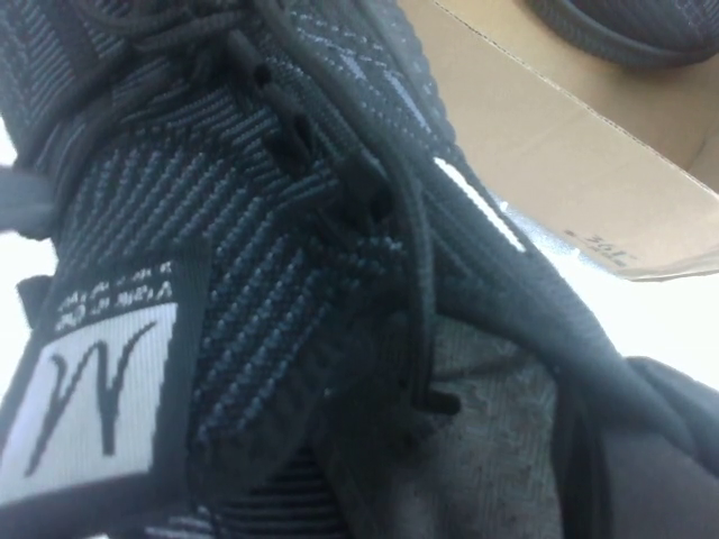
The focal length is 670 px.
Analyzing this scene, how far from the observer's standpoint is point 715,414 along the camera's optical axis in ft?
0.30

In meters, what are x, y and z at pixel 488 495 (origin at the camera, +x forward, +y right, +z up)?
(0.108, 0.022, -0.034)

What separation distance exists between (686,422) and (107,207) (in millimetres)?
96

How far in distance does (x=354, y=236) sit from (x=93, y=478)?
0.170 feet

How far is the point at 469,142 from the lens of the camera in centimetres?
33.3

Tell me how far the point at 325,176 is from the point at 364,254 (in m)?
0.02

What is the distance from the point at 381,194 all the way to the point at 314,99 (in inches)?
0.93

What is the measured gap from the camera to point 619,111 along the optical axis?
387 mm

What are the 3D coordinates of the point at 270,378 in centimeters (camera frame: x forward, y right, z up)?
(9.9, -1.2, -1.5)

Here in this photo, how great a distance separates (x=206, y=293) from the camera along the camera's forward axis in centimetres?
10.4

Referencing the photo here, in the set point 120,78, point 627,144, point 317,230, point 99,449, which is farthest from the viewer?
point 627,144

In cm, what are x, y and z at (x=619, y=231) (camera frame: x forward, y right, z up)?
(32.9, 13.0, 2.2)

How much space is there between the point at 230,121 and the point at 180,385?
0.05m

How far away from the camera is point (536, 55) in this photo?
1.266 ft

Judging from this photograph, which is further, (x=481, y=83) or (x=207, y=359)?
(x=481, y=83)

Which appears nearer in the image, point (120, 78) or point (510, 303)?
point (510, 303)

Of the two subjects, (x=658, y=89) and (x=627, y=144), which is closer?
(x=627, y=144)

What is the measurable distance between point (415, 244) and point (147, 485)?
0.167 feet

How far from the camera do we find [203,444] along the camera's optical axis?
9.2 cm

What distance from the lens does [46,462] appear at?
0.09m

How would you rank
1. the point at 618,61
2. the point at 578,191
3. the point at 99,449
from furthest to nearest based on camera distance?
the point at 618,61, the point at 578,191, the point at 99,449

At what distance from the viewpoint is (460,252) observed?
4.19 inches

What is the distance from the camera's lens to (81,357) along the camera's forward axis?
9.9 centimetres
